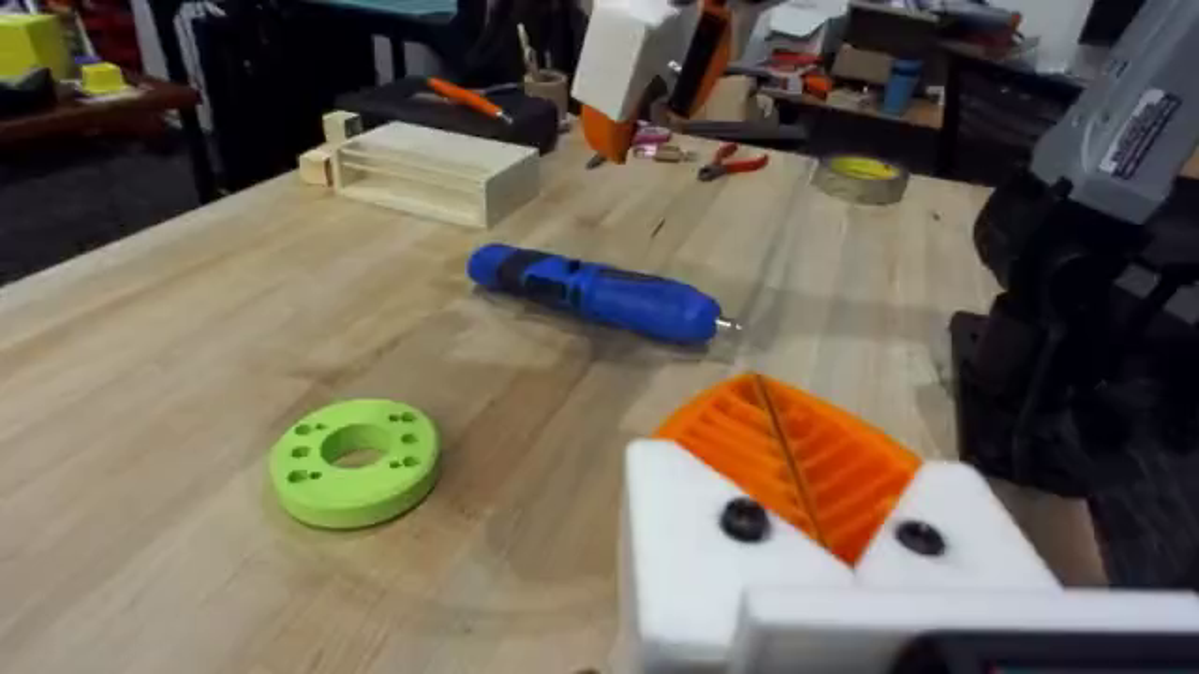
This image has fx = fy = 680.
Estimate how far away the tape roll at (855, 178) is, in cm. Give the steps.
Physical size ~ 10.0 cm
Edges: (818, 169), (903, 190)
Size in pixels = sqrt((903 - 818)**2 + (190 - 169)**2) = 88 px
Depth = focal length * physical size / size in pixels = 680 * 10.0 / 88 = 77.3 cm
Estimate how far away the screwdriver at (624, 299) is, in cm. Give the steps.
Physical size ~ 22.1 cm
Edges: (468, 260), (739, 328)
Size in pixels = sqrt((739 - 468)**2 + (328 - 260)**2) = 279 px
Depth = focal length * physical size / size in pixels = 680 * 22.1 / 279 = 53.9 cm
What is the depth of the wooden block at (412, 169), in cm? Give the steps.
Physical size ~ 21.2 cm
Edges: (333, 154), (536, 194)
Size in pixels = sqrt((536 - 333)**2 + (194 - 154)**2) = 207 px
Depth = focal length * physical size / size in pixels = 680 * 21.2 / 207 = 69.6 cm
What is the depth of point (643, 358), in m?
0.499
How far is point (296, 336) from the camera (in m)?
0.498
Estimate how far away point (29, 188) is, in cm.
286.2
